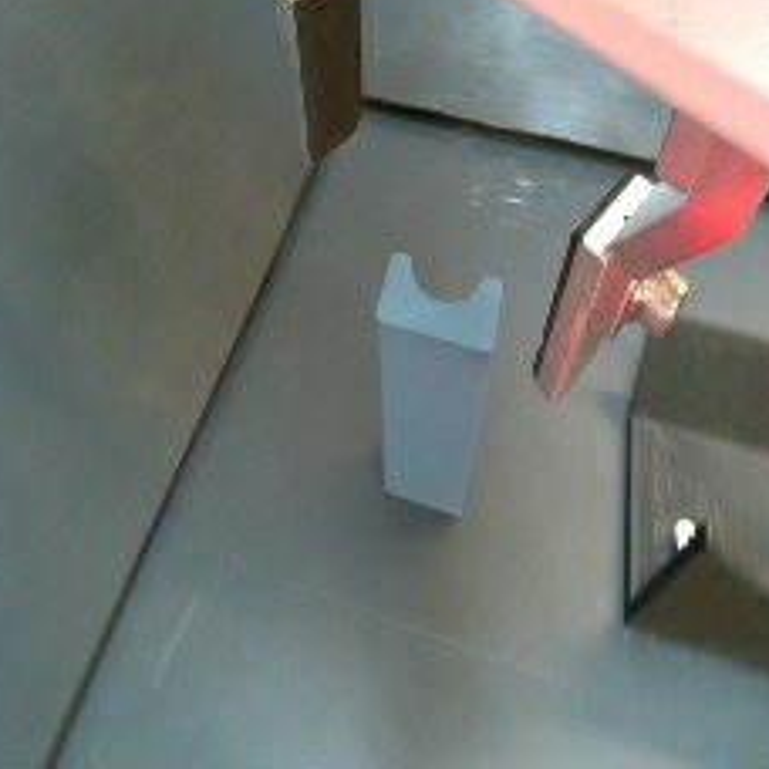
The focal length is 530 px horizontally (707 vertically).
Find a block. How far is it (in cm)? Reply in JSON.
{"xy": [436, 355], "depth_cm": 17.4}
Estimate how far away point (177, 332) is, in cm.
25.8
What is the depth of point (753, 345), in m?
0.244
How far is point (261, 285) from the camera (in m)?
0.299
